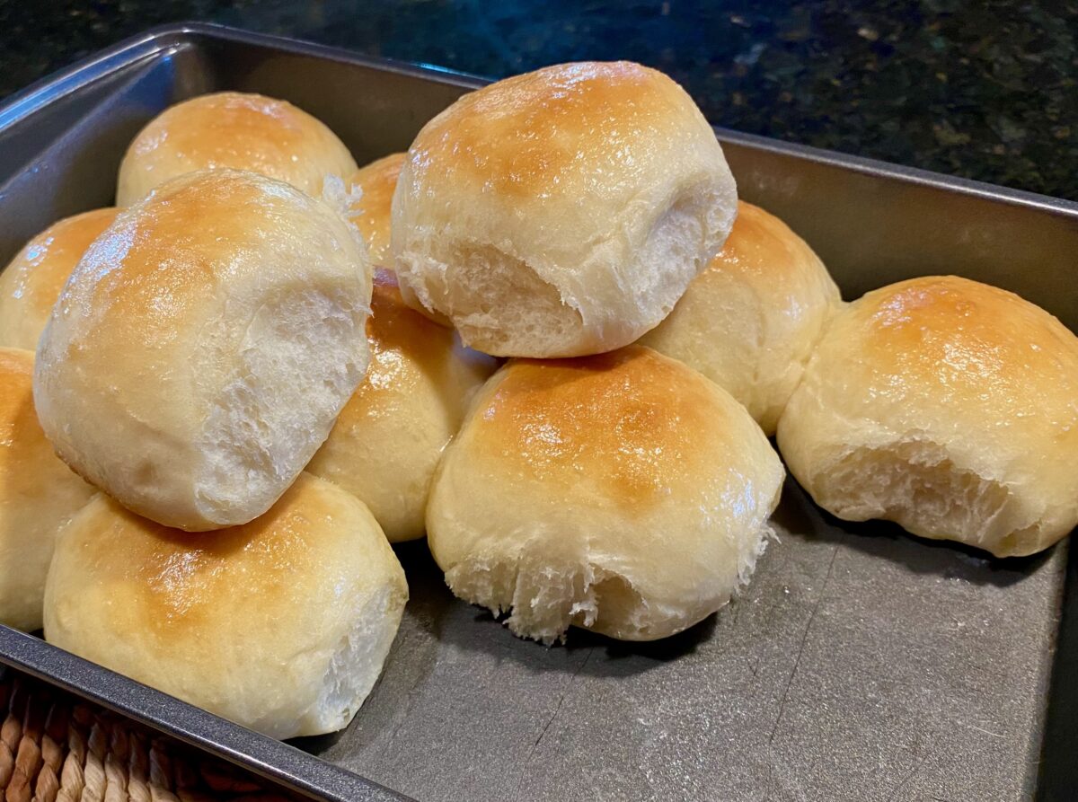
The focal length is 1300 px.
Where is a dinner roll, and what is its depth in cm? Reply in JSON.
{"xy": [602, 498], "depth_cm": 24.7}
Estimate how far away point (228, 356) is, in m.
0.229
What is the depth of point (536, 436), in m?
0.255
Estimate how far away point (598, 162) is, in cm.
24.5
